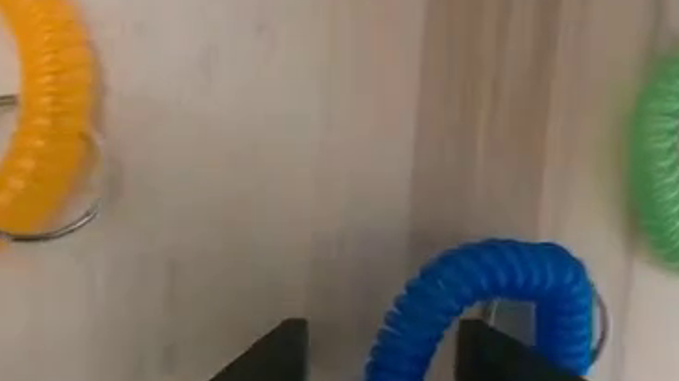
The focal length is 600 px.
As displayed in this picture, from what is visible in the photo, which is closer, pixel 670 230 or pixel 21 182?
pixel 21 182

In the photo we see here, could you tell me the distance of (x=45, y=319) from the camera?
0.096m

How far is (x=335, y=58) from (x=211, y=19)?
0.072 ft

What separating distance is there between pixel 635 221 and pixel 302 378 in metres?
0.077

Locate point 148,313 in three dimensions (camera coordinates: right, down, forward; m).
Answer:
(-0.032, 0.021, 0.100)

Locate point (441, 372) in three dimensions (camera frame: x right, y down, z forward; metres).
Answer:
(0.020, 0.035, 0.113)

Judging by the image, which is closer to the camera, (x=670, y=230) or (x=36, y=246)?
(x=36, y=246)

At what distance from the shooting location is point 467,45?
0.370ft

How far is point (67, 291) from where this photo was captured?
9.6 cm

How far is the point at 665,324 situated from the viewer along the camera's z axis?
4.91 inches

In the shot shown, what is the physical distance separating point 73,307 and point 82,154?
0.082 feet

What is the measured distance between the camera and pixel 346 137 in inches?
4.23

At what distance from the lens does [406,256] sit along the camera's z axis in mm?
110

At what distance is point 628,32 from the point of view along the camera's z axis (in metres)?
0.121

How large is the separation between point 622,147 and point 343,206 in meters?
0.059

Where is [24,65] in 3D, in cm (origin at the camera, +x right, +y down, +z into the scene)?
(-4.9, -1.9, 9.4)

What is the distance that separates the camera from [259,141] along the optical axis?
0.341ft

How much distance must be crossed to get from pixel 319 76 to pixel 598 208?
62mm

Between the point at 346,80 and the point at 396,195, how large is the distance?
22mm

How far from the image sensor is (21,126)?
93 millimetres
